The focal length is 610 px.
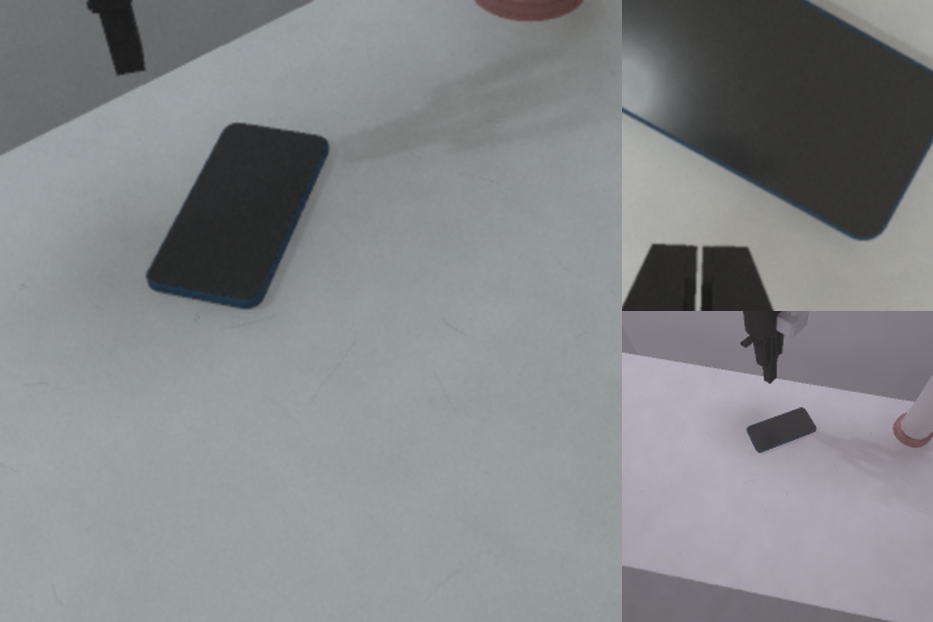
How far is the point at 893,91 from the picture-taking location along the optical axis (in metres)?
0.25

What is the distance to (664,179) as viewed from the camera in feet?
0.82

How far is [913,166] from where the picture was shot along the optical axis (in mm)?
254

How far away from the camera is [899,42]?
25.8cm

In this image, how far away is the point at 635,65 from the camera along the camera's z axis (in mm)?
236

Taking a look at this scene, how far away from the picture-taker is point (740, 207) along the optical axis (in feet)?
0.83

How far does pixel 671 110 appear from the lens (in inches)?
9.42
